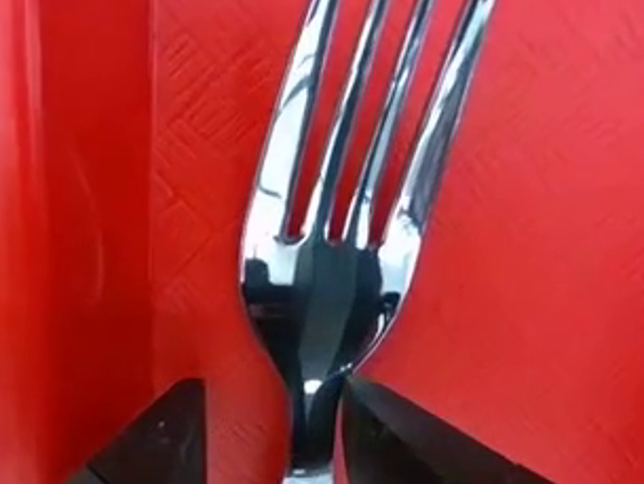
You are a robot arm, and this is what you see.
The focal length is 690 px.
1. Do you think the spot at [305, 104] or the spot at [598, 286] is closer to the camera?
spot at [305, 104]
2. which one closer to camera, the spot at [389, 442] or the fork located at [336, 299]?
spot at [389, 442]
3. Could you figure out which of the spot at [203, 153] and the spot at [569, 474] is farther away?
spot at [569, 474]
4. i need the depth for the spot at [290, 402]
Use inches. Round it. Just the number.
4
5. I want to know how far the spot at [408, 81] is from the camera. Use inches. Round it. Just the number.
4
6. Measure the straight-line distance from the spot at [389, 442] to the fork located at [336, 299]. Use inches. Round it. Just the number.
1
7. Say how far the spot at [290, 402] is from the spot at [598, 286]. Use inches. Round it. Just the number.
2
